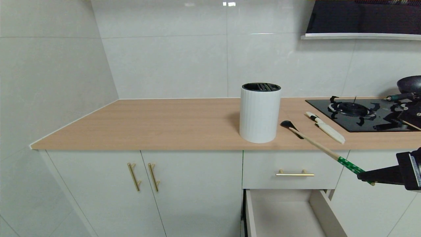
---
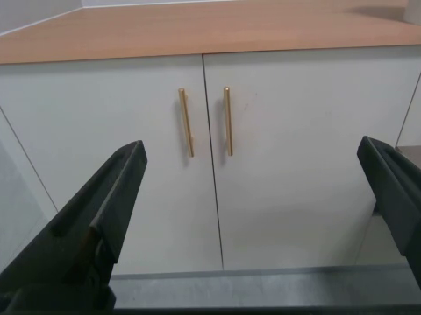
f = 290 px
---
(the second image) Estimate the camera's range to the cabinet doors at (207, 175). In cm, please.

Roughly 58.2 cm.

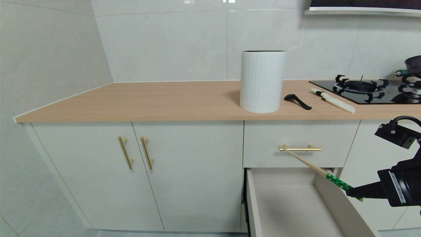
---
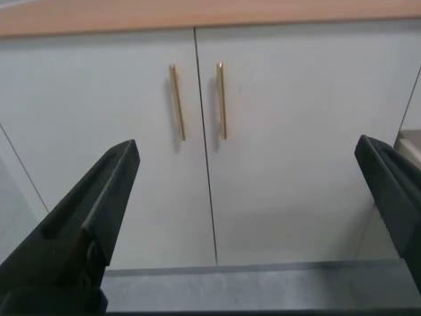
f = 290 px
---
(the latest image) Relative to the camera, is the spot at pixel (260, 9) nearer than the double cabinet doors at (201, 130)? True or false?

True.

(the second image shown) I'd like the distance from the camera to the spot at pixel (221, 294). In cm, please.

Depth: 80.5 cm.

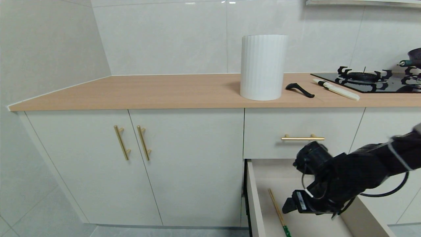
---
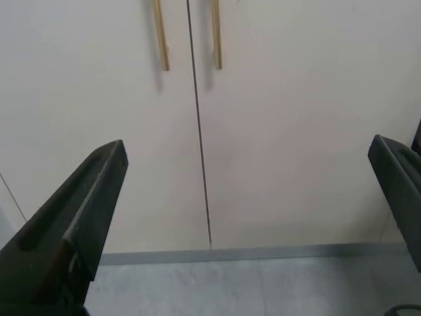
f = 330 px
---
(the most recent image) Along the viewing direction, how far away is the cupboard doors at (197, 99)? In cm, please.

I'd estimate 50.0 cm.

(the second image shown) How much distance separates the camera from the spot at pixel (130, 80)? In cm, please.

The camera is 47.0 cm from the spot at pixel (130, 80).

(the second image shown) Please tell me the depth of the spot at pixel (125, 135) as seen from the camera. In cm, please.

53.2 cm or so.

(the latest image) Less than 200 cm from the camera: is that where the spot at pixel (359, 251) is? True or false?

True.

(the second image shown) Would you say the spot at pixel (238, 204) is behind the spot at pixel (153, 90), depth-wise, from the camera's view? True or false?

True.

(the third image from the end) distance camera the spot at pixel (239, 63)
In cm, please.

I'd say 45.2 cm.

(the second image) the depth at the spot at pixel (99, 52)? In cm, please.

It's roughly 44.2 cm from the lens.

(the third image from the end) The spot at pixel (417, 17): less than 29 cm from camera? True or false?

False.

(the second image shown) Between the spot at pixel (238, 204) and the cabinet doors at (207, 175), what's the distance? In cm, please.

Estimated: 10.5 cm.

